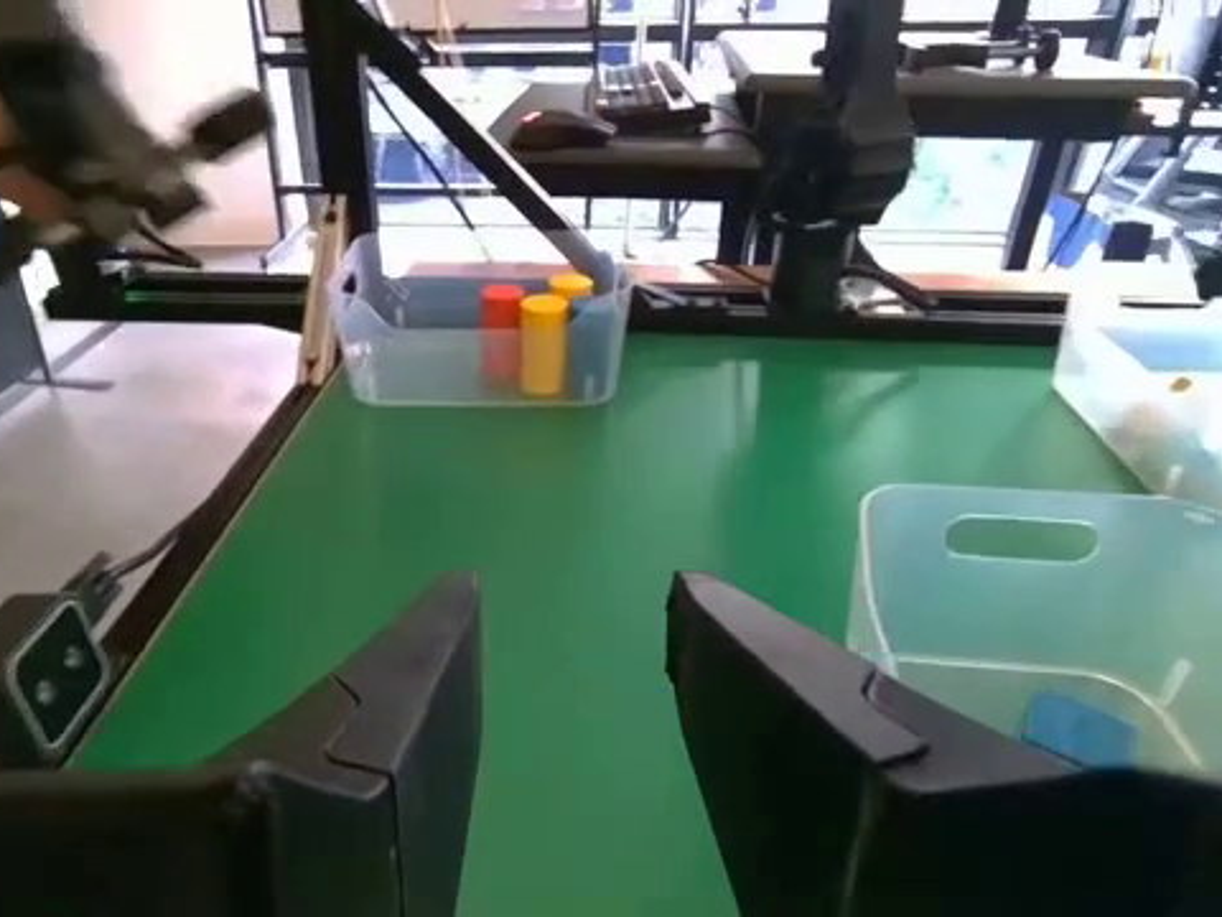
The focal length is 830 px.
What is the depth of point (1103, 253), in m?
2.222
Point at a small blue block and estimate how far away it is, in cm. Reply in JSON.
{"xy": [1088, 737], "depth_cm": 27.0}
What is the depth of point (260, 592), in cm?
39.5
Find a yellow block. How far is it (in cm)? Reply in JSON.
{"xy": [546, 309], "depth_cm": 53.1}
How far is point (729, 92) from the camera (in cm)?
109.3
